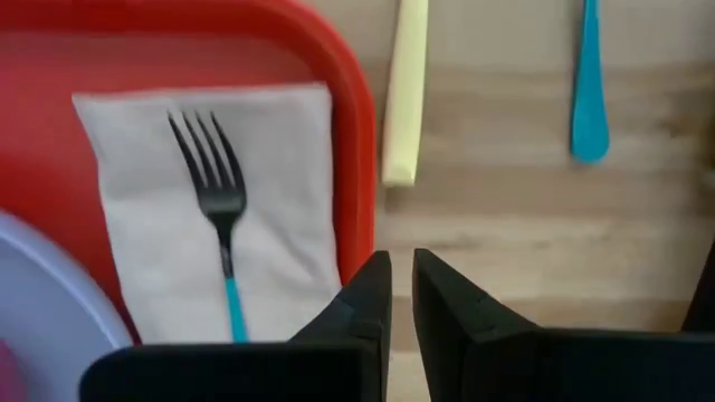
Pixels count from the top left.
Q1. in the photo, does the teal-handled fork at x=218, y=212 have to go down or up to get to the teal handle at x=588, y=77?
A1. up

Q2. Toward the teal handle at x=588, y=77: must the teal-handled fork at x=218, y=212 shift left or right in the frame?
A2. right

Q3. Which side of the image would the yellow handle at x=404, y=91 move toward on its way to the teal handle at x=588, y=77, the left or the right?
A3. right

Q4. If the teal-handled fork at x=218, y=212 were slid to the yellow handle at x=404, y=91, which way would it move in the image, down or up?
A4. up

